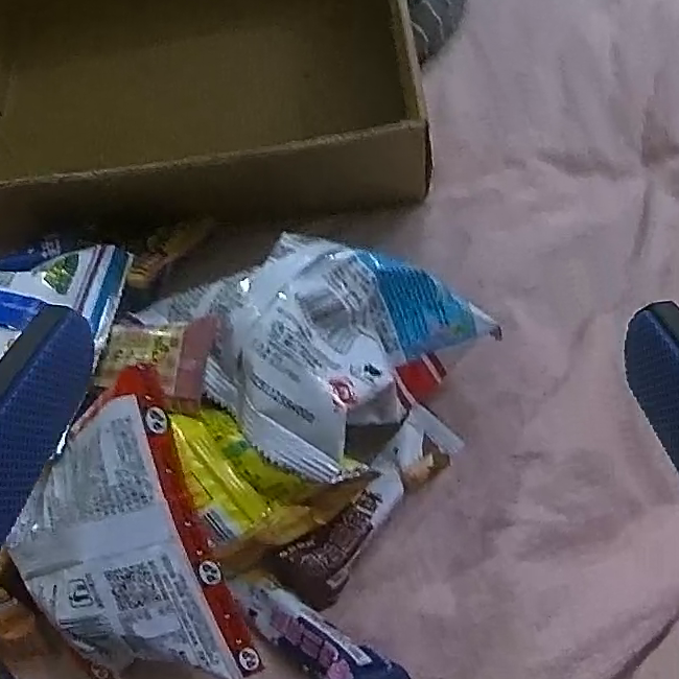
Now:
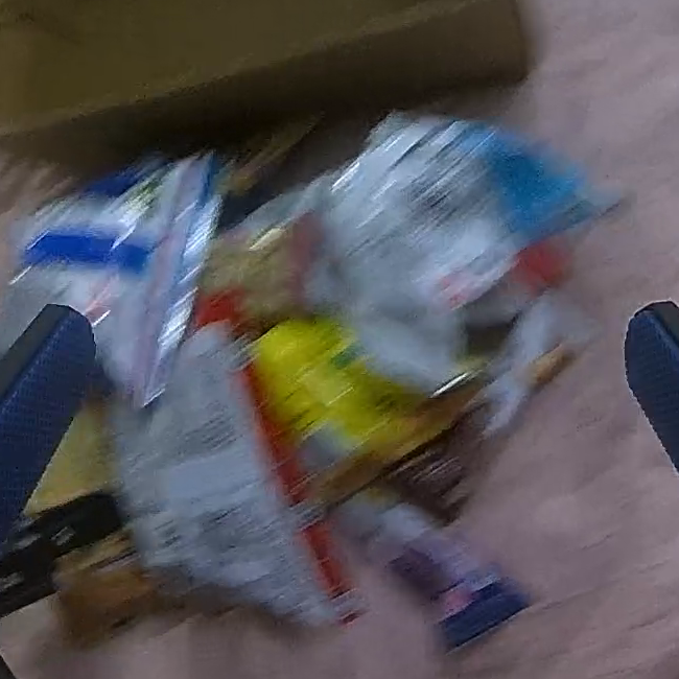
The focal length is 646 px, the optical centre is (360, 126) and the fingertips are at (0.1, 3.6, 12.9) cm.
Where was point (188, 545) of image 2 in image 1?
[98, 600]
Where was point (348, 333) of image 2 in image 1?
[244, 424]
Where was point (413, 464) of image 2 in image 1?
[297, 549]
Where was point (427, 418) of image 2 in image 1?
[315, 507]
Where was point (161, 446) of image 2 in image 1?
[69, 507]
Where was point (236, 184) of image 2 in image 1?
[137, 276]
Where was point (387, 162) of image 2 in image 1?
[290, 270]
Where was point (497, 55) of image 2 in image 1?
[398, 183]
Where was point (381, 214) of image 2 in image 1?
[284, 317]
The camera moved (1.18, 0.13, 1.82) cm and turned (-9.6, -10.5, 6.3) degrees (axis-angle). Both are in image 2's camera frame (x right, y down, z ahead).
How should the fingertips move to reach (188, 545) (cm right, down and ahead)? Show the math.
Same point in image 1: (98, 600)
Lens distortion: too large to triangulate
Estimated depth ~ 14.7 cm
Right of the camera ~ -4.8 cm
Down from the camera ~ 11.6 cm
From the fingertips = (right, down, depth) - fingertips = (-4.8, 11.6, 14.7) - (0.1, 3.6, 12.9) = (-4.9, 8.0, 1.8) cm
Is that point where the fingertips would close? no
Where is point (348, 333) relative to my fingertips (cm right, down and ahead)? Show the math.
Same point in image 1: (244, 424)
Lens distortion: too large to triangulate
Estimated depth ~ 19.5 cm
Right of the camera ~ -0.4 cm
Down from the camera ~ 6.5 cm
From the fingertips = (right, down, depth) - fingertips = (-0.4, 6.5, 19.5) - (0.1, 3.6, 12.9) = (-0.5, 2.9, 6.6) cm
Is that point where the fingertips would close? no
